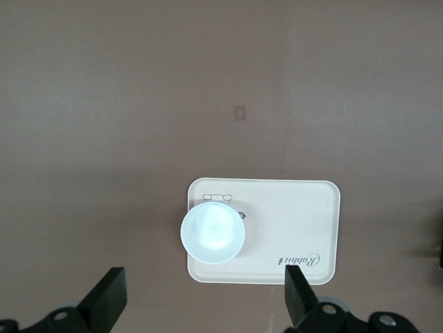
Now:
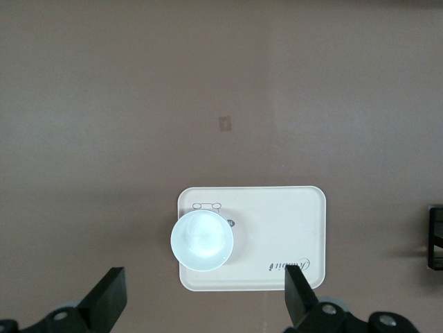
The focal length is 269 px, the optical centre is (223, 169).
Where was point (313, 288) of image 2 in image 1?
[319, 284]
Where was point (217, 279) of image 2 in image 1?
[224, 271]
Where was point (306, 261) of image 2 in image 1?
[316, 256]
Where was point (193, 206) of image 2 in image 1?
[203, 197]
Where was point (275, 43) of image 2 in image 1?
[296, 29]
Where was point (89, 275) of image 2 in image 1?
[96, 263]
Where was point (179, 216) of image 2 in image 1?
[189, 207]
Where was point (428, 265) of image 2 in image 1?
[440, 265]
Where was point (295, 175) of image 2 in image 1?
[310, 168]
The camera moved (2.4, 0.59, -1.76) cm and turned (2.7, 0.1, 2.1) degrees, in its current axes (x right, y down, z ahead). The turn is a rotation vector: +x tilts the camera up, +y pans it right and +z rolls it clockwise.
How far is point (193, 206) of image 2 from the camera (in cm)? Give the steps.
Same point in image 1: (203, 197)
Lens distortion: small
Without the rotation = (203, 197) rotated by (-2.7, -0.1, -2.1) degrees = (204, 211)
Disparity in x = 204 - 193 = 11 px
Pixels from centre = 204 - 223 = -19 px
Depth = (focal length * move right - pixels from centre * move ahead) / disparity = (269 * 2.4 - (-19) * (-1.76)) / 11 = (645.6 - 33.44) / 11 = 612.16 / 11 = 55.7 cm
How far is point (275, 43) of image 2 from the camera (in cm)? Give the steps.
Same point in image 1: (296, 29)
Lens distortion: small
Without the rotation = (296, 29) rotated by (-2.7, -0.1, -2.1) degrees = (289, 42)
Disparity in x = 289 - 275 = 14 px
Pixels from centre = 289 - 223 = 66 px
Depth = (focal length * move right - pixels from centre * move ahead) / disparity = (269 * 2.4 - 66 * (-1.76)) / 14 = (645.6 - (-116.16)) / 14 = 761.76 / 14 = 54.4 cm
